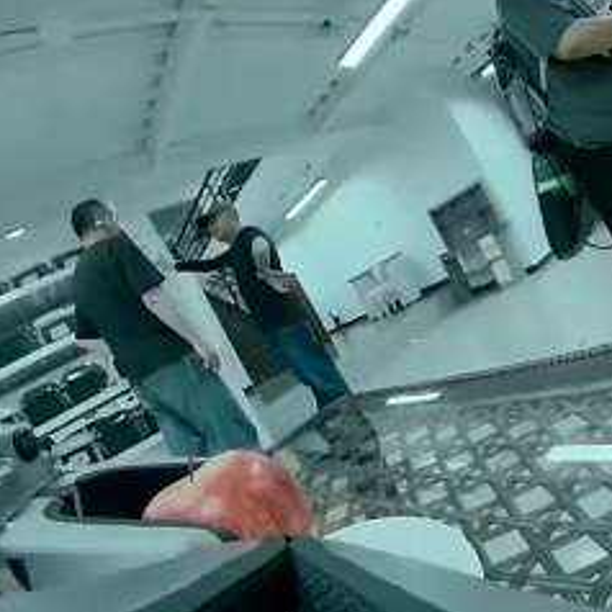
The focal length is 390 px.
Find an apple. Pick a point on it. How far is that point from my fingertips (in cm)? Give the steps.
Where the fingertips would meet: at (265, 527), depth ≈ 10.7 cm
Apple: at (230, 495), depth ≈ 15.7 cm
Ahead = object depth − fingertip depth = 15.7 − 10.7 = 5.0 cm
Right of the fingertips ≈ -1.8 cm
Down from the fingertips ≈ 1.0 cm
Total distance = √(ahead² + right² + down²) = √(5.0² + (-1.8)² + 1.0²) = 5.4 cm
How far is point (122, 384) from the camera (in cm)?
252.0
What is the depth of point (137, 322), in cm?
156.0
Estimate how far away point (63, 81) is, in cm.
203.9
